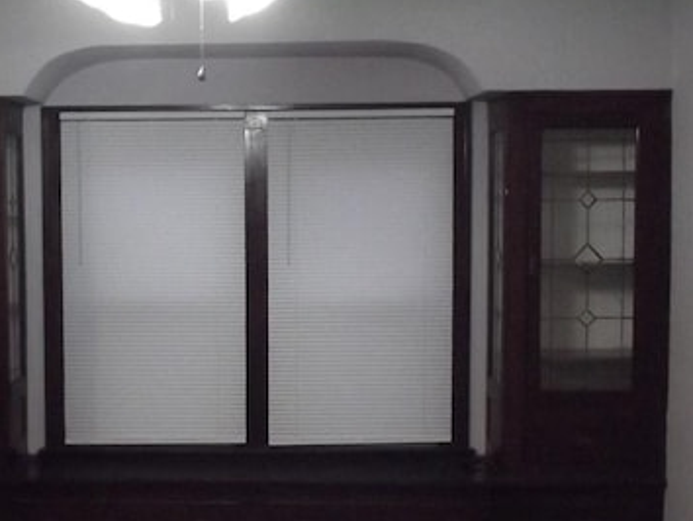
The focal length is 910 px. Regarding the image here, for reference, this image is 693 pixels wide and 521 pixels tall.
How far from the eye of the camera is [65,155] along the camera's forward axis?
13.4ft

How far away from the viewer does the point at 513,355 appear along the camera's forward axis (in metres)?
3.87

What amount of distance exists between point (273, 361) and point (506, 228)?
1.20 metres

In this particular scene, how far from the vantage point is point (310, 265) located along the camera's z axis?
4.20 m

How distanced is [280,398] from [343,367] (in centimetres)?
33

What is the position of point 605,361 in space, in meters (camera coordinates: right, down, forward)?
(1.08, 0.43, 3.94)

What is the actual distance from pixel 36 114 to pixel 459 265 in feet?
6.71

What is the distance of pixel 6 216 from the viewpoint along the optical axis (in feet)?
12.3

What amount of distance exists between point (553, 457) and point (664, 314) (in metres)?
0.74

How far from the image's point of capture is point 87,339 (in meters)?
4.12

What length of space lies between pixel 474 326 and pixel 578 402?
1.94 feet

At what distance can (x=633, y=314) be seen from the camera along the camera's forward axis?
390 cm

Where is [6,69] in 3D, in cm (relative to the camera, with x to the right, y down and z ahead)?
(-142, -80, 371)

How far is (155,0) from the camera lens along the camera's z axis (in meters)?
2.35

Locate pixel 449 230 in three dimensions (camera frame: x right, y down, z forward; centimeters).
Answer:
(46, -14, 425)

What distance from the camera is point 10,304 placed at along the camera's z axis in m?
3.79

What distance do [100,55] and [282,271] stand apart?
1257mm

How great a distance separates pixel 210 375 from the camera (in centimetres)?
418
